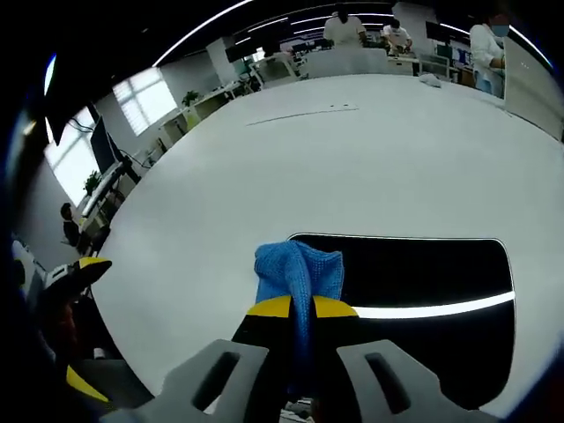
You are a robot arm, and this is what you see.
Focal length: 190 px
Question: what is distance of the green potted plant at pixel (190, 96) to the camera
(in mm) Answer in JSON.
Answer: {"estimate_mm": 3189}

